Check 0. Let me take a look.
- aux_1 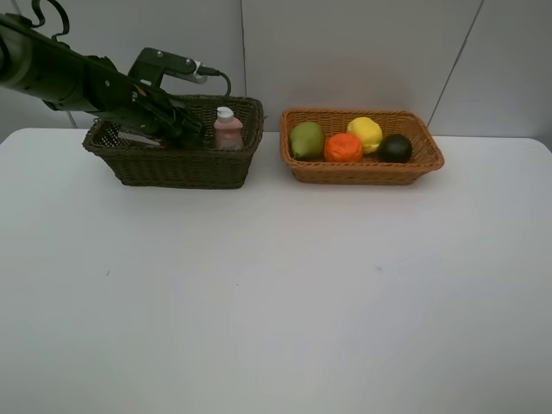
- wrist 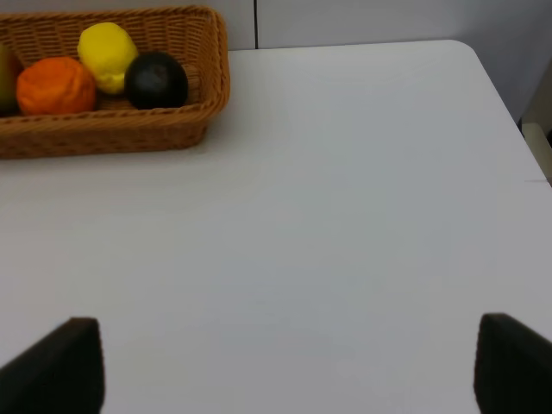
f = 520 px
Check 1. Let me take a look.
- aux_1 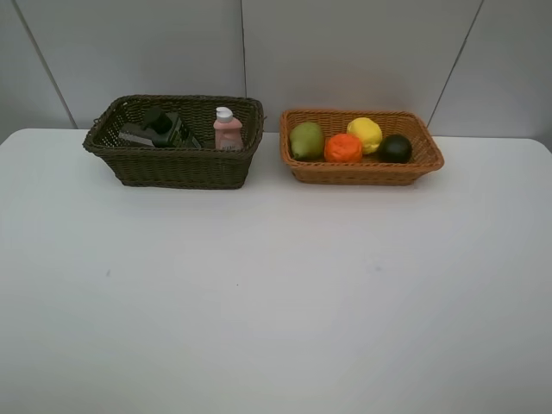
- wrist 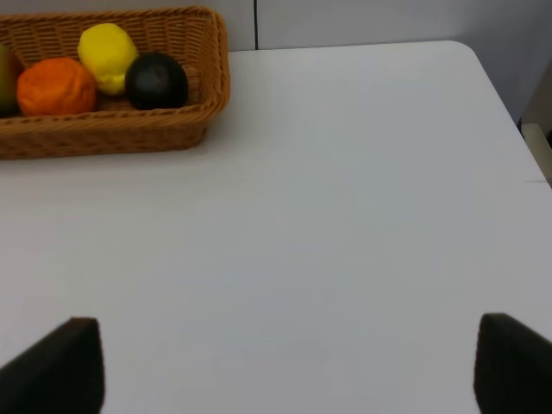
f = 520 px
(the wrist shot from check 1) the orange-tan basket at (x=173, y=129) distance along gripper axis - 39.0 cm
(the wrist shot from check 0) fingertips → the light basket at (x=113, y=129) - 40.0 cm
